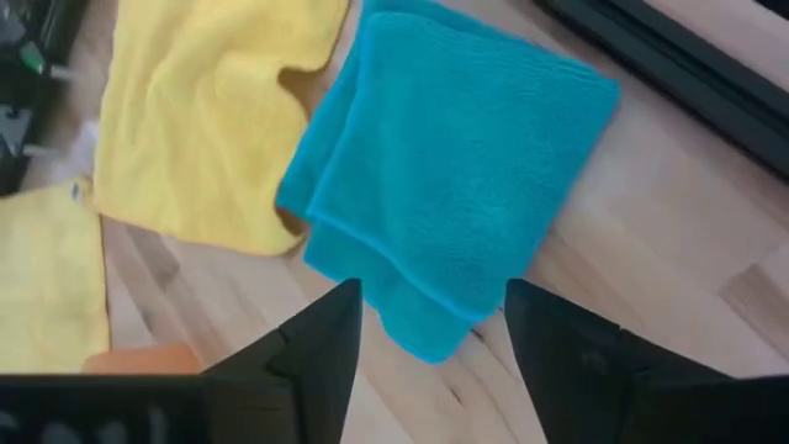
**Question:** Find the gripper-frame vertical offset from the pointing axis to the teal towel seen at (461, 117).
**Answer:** up: 0.034 m

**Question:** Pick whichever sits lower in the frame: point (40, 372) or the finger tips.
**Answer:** point (40, 372)

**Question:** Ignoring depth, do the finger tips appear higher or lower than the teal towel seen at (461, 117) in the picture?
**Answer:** lower

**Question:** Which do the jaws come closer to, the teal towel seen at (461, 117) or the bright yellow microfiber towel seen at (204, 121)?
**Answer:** the teal towel

